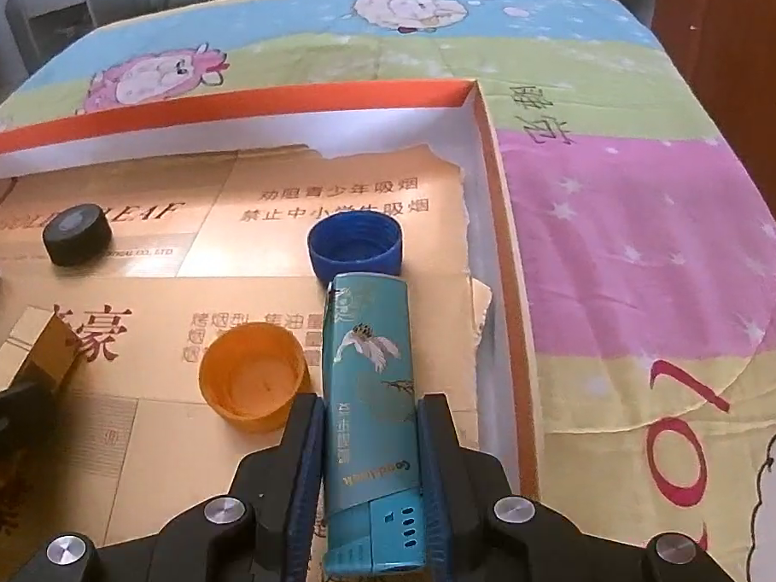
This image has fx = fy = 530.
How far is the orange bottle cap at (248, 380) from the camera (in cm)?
14.9
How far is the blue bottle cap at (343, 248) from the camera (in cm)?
16.6
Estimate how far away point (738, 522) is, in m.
0.109
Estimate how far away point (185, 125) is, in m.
0.229
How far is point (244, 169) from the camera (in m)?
0.227
